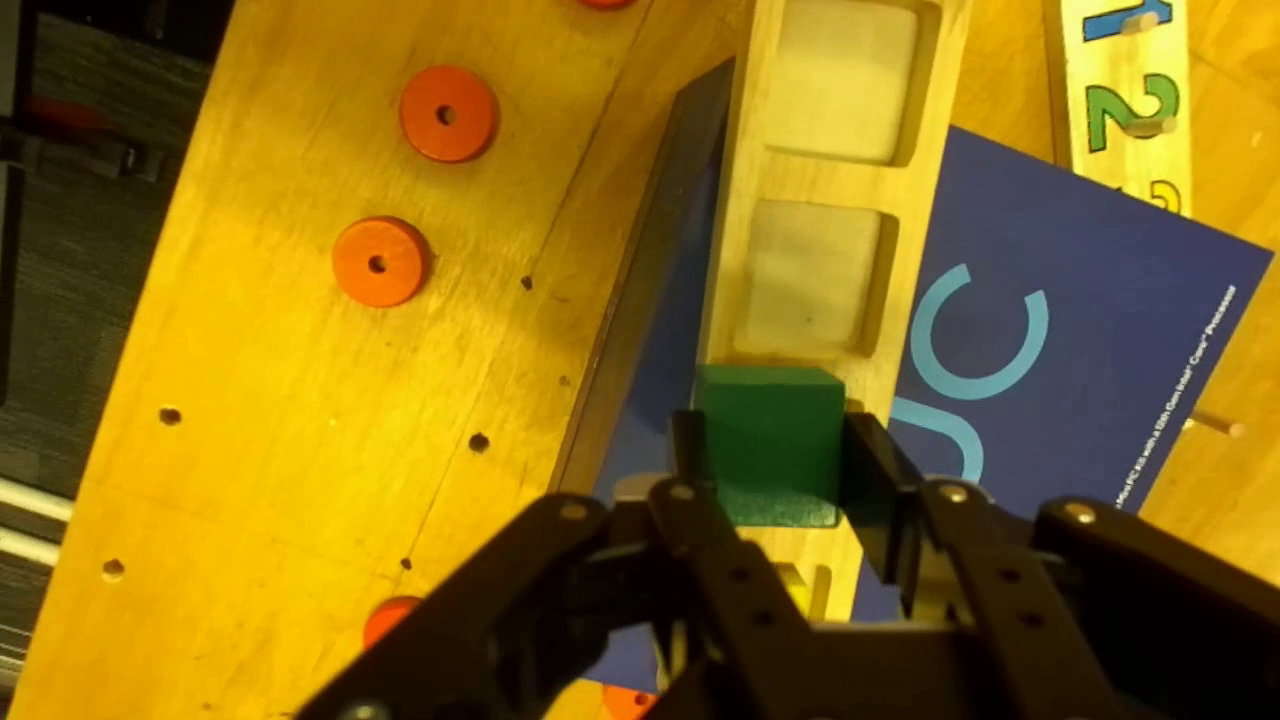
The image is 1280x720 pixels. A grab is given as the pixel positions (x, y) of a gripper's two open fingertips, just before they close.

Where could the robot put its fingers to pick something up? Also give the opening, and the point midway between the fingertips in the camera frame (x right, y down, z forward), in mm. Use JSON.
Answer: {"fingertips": [[344, 195], [419, 322]], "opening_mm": 60, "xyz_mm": [-109, -44, 309]}

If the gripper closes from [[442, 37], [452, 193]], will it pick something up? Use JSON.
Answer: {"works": true}

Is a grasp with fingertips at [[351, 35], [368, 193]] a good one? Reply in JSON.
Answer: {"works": false, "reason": "misses"}

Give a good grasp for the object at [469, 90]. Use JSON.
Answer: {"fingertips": [[427, 189], [477, 46]]}

